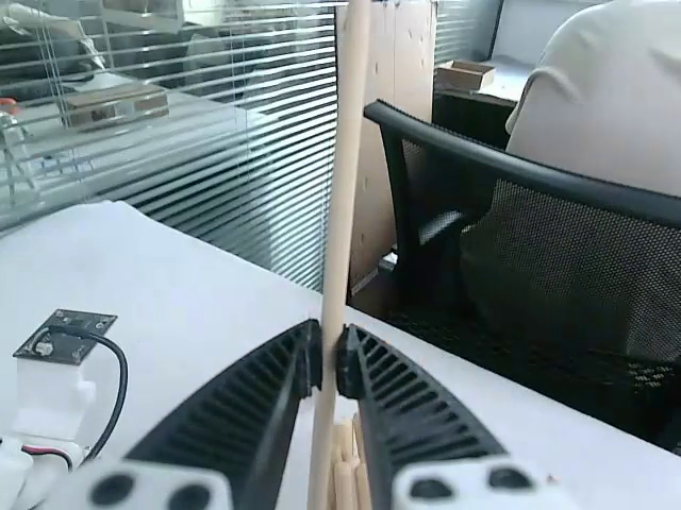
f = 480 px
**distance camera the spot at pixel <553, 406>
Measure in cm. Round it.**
about 43 cm

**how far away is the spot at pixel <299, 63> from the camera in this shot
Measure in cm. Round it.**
about 104 cm

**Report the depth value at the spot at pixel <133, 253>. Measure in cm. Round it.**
about 58 cm

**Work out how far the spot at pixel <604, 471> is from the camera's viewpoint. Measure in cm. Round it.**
about 38 cm

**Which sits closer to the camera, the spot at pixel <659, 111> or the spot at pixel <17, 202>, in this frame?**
the spot at pixel <659, 111>

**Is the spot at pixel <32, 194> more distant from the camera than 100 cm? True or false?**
false

